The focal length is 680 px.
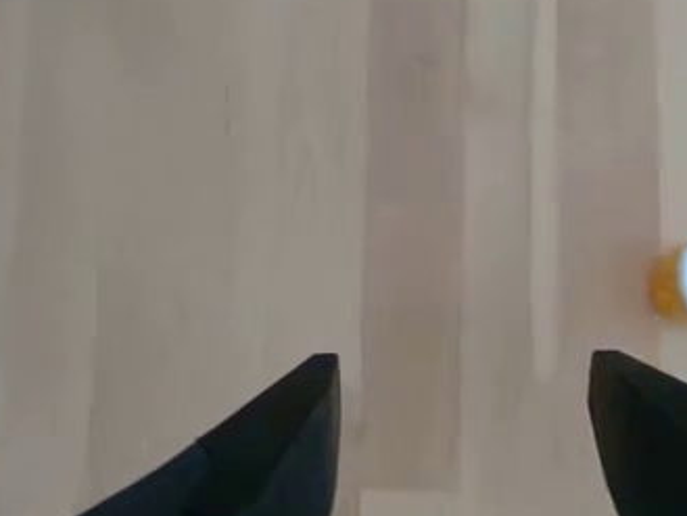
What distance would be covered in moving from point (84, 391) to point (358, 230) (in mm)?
164

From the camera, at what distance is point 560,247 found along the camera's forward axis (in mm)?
316

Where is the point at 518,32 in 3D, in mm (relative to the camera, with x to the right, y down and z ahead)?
(88, -113, 332)

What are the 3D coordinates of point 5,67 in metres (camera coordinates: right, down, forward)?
(-0.185, -0.104, 0.389)

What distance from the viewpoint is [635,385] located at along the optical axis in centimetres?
8.8

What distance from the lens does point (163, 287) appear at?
1.164 ft

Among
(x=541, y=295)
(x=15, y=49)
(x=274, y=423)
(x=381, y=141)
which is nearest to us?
(x=274, y=423)

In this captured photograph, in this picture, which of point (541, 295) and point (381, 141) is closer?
point (541, 295)

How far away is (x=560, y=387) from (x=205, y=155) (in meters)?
0.213

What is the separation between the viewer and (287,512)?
0.079m

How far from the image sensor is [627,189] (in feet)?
1.024

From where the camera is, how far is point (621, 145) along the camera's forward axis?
31.5cm

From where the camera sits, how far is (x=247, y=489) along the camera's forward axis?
66 millimetres

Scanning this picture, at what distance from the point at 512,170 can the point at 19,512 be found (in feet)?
0.998

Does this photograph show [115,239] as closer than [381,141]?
No

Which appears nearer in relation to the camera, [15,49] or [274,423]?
[274,423]

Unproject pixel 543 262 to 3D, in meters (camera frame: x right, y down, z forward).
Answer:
(0.097, 0.002, 0.316)

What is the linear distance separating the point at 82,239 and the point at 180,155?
0.224ft

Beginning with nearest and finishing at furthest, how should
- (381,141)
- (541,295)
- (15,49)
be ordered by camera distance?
(541,295)
(381,141)
(15,49)

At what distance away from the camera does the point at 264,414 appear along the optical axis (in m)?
0.083

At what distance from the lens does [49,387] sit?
14.23 inches

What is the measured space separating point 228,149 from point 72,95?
0.313 feet

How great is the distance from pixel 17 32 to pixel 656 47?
34.1 centimetres
